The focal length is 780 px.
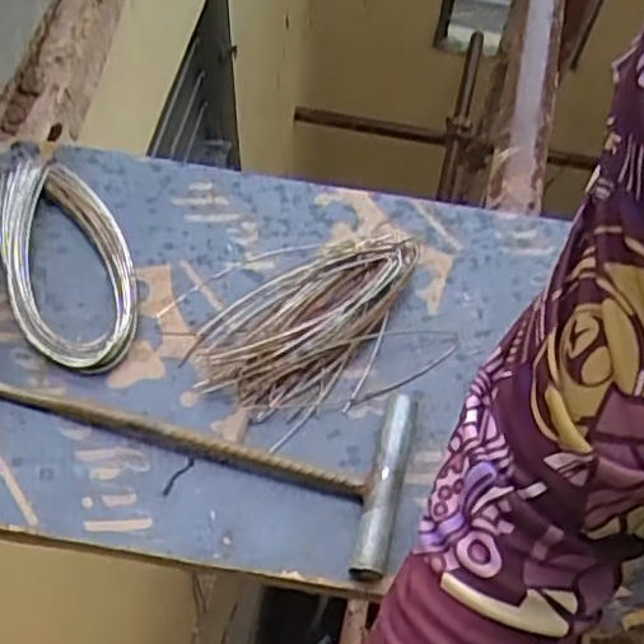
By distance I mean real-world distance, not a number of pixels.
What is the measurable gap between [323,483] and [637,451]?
0.24 metres

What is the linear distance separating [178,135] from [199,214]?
3.710 feet

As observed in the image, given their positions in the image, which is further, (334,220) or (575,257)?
(334,220)

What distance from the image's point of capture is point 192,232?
1.931ft

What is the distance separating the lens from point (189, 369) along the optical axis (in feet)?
1.72

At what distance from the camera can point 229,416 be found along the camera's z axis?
512 millimetres

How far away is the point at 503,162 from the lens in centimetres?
70.6

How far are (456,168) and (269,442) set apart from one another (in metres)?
2.23

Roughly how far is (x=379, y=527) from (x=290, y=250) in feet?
0.72

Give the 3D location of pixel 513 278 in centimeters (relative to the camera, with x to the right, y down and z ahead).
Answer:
(14.2, -3.2, 58.4)

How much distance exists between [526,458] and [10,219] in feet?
1.36

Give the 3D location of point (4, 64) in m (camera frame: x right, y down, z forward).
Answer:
(-0.296, -0.240, 0.729)

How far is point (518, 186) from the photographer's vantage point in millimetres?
688

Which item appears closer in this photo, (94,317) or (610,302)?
(610,302)

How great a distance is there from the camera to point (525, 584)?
32.1cm

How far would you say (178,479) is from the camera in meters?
0.49

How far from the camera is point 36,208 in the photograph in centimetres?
57.6

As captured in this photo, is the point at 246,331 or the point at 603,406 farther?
the point at 246,331

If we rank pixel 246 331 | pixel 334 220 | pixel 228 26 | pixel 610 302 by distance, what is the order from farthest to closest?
pixel 228 26 > pixel 334 220 > pixel 246 331 > pixel 610 302

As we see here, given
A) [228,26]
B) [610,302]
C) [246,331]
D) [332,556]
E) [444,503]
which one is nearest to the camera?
[610,302]

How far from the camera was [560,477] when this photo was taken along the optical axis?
30.5 cm

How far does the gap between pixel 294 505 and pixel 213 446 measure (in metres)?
0.06

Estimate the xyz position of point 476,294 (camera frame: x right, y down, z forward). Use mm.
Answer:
(113, -20, 575)
